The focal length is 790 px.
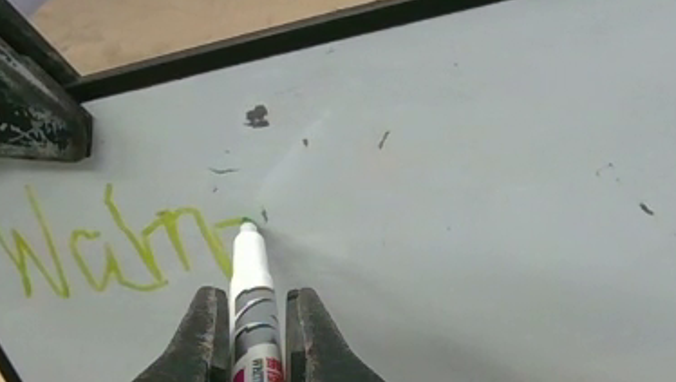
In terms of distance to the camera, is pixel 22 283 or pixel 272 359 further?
pixel 22 283

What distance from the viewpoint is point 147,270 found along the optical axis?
22.0 centimetres

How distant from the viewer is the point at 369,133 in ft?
0.61

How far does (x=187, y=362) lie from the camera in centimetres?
11.0

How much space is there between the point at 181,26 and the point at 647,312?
0.49 metres

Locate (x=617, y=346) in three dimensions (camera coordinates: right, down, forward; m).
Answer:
(0.071, 0.040, 0.207)

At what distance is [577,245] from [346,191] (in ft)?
0.19

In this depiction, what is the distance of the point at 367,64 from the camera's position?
0.586 feet

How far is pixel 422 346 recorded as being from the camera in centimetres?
21.7

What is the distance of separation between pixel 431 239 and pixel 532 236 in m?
0.02

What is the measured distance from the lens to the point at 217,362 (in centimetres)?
11.2

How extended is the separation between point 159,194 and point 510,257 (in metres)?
0.09

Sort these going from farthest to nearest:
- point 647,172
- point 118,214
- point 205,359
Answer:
point 118,214 > point 647,172 > point 205,359

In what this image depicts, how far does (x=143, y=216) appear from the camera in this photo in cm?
21.1

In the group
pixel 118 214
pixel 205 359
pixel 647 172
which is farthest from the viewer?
pixel 118 214

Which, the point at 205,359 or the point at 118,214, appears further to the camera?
the point at 118,214

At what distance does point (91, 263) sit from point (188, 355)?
11.8 cm

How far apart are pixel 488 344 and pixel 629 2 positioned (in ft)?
0.31

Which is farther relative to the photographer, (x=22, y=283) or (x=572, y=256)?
(x=22, y=283)

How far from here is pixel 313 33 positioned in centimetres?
17.7

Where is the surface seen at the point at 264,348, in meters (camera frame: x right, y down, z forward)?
(-0.012, 0.025, 0.122)

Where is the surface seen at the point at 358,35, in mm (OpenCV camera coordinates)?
(4, -34, 176)

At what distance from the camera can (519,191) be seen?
0.19 metres
